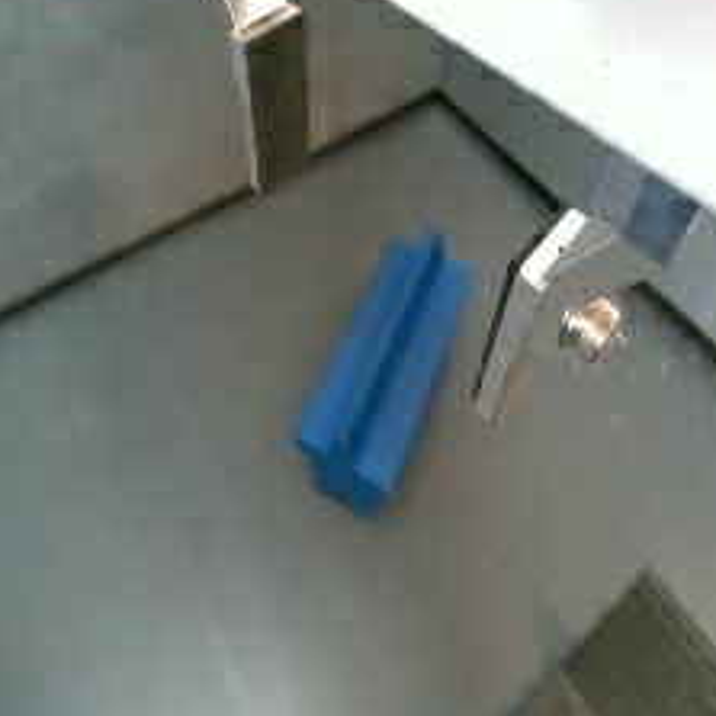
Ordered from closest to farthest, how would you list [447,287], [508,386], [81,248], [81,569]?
[508,386]
[81,569]
[447,287]
[81,248]

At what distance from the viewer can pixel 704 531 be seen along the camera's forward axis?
0.214 meters

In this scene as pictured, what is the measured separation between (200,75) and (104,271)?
0.100 metres

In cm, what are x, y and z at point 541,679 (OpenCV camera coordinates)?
(6.7, 8.9, 18.5)

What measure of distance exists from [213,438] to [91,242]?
116 millimetres

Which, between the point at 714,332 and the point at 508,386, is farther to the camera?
the point at 714,332

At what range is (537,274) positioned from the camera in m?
0.105

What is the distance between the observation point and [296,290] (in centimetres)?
27.5

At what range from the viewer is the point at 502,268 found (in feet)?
0.938

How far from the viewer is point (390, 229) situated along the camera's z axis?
0.299m

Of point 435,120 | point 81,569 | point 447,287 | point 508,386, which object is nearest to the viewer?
point 508,386

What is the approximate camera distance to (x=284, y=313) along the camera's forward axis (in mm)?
267

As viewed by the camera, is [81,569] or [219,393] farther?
[219,393]

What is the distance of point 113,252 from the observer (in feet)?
0.906

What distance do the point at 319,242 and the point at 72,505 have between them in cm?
16.3

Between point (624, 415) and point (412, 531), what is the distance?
0.113m

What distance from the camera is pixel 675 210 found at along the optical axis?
3.42 inches

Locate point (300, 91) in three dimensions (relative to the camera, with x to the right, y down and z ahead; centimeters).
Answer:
(-1.6, -5.5, 13.9)

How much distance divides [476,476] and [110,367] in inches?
7.14

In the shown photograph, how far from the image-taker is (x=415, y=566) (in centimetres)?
20.4

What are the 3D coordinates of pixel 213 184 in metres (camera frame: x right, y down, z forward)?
(-0.085, -0.077, 0.295)

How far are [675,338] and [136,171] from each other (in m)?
0.298

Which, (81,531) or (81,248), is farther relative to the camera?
(81,248)
